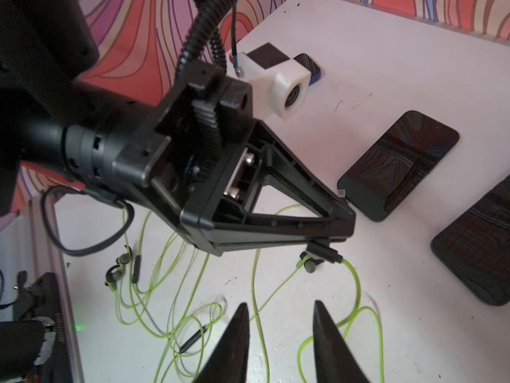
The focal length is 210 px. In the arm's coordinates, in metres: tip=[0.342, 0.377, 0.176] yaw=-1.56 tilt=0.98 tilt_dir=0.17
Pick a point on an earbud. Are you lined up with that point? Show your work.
Earbud: at (309, 267)
Where the gripper would land if lowered vertically: (317, 315)
Gap right in the picture: about -0.005 m
Gap up in the picture: about 0.045 m
Picture right, in the arm's axes = (cos(yaw), sin(yaw)) = (cos(-1.56), sin(-1.56)) = (0.011, -1.000)
Picture up, in the arm's axes = (-sin(yaw), cos(yaw)) = (1.000, 0.011)
Move = gap right * picture right + gap up * picture up = -0.005 * (0.011, -1.000) + 0.045 * (1.000, 0.011) = (0.045, 0.005) m
Target = tip + move = (0.342, 0.377) + (0.045, 0.005) = (0.387, 0.382) m
Length of the move = sqrt(0.045^2 + 0.005^2) = 0.045 m
Lined up (within 0.02 m)? 0.045 >= 0.02, so no
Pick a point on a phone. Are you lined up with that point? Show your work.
Phone: at (396, 166)
Where the gripper would land if lowered vertically: (317, 315)
Gap right in the picture: about 0.112 m
Gap up in the picture: about 0.157 m
Picture right, in the arm's axes = (cos(yaw), sin(yaw)) = (cos(-1.56), sin(-1.56)) = (0.011, -1.000)
Picture up, in the arm's axes = (-sin(yaw), cos(yaw)) = (1.000, 0.011)
Move = gap right * picture right + gap up * picture up = 0.112 * (0.011, -1.000) + 0.157 * (1.000, 0.011) = (0.158, -0.110) m
Target = tip + move = (0.342, 0.377) + (0.158, -0.110) = (0.500, 0.267) m
Length of the move = sqrt(0.158^2 + (-0.110)^2) = 0.193 m
Lined up (within 0.02 m)? 0.193 >= 0.02, so no
